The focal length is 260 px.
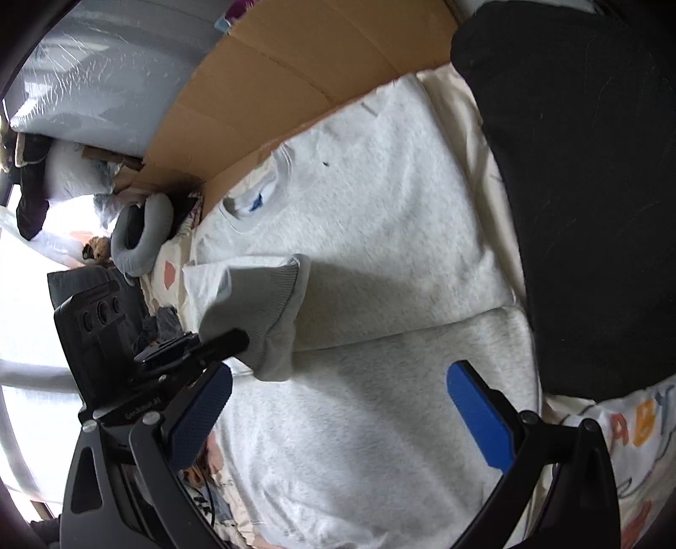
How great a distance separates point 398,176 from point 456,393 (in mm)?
208

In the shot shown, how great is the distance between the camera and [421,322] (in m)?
0.220

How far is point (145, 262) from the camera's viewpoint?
0.604m

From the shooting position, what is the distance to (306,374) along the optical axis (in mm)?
305

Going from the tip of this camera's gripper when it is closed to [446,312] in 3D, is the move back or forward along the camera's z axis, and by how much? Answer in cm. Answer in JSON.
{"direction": "forward", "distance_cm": 7.7}

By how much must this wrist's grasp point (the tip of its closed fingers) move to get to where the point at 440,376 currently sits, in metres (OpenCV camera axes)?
(0.088, 0.044, 0.079)

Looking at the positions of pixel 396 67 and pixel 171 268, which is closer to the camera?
pixel 396 67

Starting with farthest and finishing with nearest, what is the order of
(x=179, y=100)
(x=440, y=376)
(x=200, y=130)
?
(x=200, y=130) → (x=179, y=100) → (x=440, y=376)

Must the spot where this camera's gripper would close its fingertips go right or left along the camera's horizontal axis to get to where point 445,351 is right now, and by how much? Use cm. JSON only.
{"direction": "right", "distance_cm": 9.1}

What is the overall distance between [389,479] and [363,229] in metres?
0.271

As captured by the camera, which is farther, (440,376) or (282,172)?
(282,172)

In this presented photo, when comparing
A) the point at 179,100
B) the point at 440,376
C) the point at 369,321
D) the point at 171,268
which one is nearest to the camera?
the point at 440,376

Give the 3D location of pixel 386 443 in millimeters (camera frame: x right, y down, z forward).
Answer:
(49, 163, 230)

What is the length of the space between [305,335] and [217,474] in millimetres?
520

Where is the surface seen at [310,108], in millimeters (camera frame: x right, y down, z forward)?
(-47, -287, 351)

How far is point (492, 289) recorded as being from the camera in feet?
0.582

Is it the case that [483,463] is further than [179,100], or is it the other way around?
[179,100]

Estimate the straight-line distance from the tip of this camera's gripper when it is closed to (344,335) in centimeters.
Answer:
14.3

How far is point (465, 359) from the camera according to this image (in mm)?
196

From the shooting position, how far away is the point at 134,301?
2.189 ft

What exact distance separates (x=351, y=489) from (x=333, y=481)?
0.091 feet

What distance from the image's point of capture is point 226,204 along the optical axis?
1.520 ft

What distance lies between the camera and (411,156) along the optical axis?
225mm

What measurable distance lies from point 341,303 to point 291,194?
17.6cm

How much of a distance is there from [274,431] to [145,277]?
677 millimetres

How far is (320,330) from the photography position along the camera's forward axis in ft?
0.950

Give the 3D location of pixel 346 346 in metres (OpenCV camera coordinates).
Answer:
(0.007, 0.065, 0.274)
